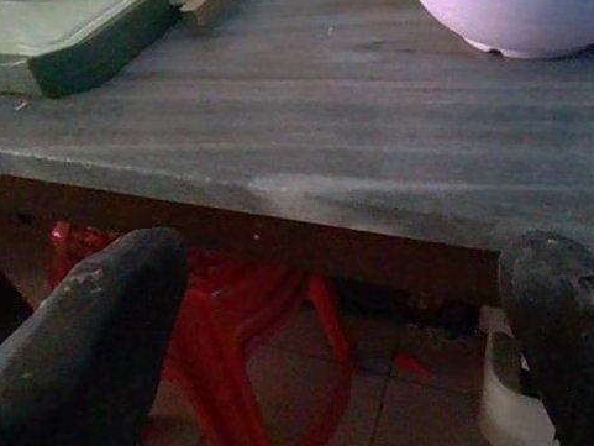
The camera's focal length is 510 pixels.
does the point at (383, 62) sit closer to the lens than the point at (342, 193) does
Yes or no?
No
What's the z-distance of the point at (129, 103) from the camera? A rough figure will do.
26 centimeters
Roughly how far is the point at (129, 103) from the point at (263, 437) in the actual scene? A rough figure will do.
55 centimeters
